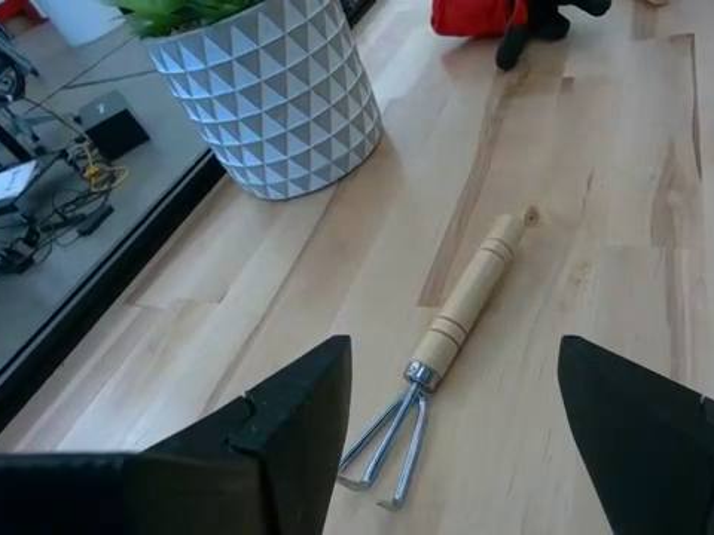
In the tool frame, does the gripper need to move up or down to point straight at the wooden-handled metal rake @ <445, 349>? Down
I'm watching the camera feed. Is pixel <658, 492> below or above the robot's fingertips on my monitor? Below
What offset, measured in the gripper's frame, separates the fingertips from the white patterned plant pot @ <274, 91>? Left: 9.8 cm, up: 5.9 cm and forward: 22.4 cm
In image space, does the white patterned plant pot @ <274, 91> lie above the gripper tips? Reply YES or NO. YES
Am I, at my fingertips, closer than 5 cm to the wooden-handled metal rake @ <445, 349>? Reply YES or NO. NO
